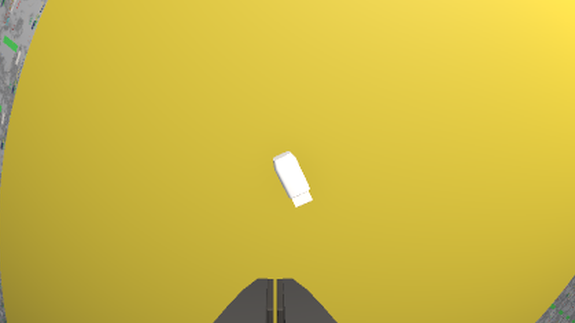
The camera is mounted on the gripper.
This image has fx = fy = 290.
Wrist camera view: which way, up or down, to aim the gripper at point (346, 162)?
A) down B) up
B)
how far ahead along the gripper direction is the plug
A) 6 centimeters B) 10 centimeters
B)
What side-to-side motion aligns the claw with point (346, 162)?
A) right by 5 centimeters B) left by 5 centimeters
A)
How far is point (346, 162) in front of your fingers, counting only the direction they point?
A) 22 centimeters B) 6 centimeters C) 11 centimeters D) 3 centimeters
C)
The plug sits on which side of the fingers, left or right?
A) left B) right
B)
